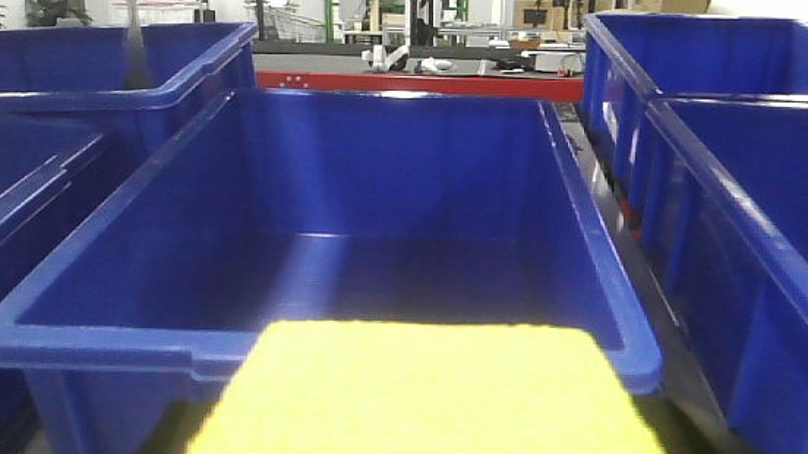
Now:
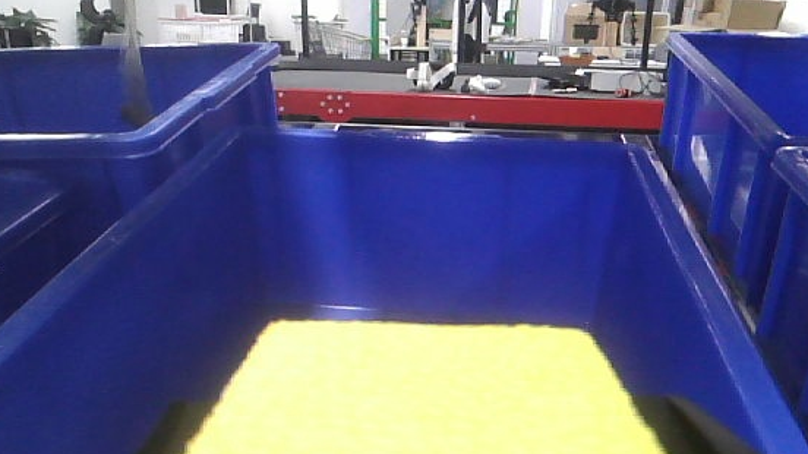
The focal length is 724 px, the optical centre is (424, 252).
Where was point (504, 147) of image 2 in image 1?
[446, 103]
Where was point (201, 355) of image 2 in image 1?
[213, 262]
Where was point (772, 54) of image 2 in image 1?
[673, 33]
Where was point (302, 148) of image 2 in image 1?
[284, 105]
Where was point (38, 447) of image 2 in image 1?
[121, 297]
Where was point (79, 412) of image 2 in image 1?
[142, 281]
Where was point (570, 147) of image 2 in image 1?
[497, 102]
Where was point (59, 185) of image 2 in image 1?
[98, 131]
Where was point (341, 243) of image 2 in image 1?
[317, 183]
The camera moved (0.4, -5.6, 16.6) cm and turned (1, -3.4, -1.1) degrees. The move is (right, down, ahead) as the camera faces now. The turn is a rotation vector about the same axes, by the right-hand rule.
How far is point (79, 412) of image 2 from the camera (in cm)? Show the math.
Same point in image 1: (142, 281)
Lens distortion: small
Without the rotation = (142, 281) rotated by (-1, 3.4, 1.1) degrees = (190, 288)
Shift in y = 288 − 412 = -124 px
Pixels from centre = 288 − 252 = 36 px
Depth = (focal length × move down − pixels from centre × move ahead) / shift = (724 × (-5.6) − 36 × 16.6) / (-124) = (-4054.4 − 597.6) / (-124) = -4652 / (-124) = 37.5 cm
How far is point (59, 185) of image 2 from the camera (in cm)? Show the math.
Same point in image 1: (98, 131)
Lens distortion: small
Without the rotation = (98, 131) rotated by (-1, 3.4, 1.1) degrees = (151, 141)
Shift in x = 151 − 59 = 92 px
Pixels from centre = 151 − 424 = -273 px
Depth = (focal length × move right − pixels from centre × move ahead) / shift = (724 × 0.4 − (-273) × 16.6) / 92 = (289.6 − (-4531.8)) / 92 = 4821.4 / 92 = 52.4 cm
